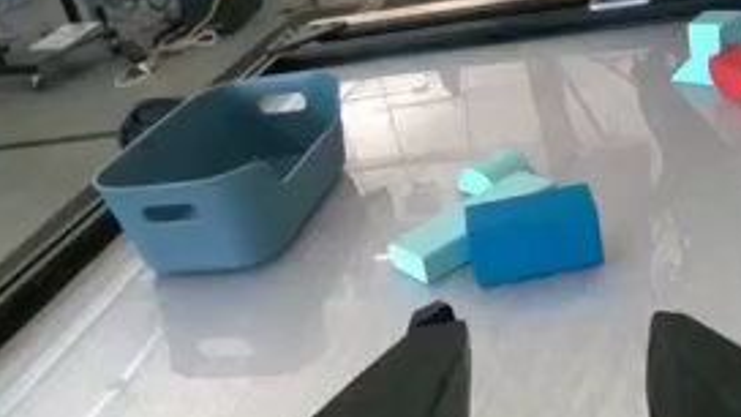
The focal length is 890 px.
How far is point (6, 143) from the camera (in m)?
3.06
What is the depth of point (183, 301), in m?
0.41
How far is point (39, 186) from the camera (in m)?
2.70
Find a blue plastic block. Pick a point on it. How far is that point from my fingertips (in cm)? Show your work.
Where the fingertips would meet: at (563, 347), depth ≈ 11.0 cm
Blue plastic block: at (532, 230), depth ≈ 37.1 cm
Forward = object depth − fingertip depth = 37.1 − 11.0 = 26.1 cm
Right of the fingertips ≈ 1.1 cm
Down from the fingertips ≈ -0.4 cm
Distance = √(forward² + right² + down²) = √(26.1² + 1.1² + (-0.4)²) = 26.1 cm
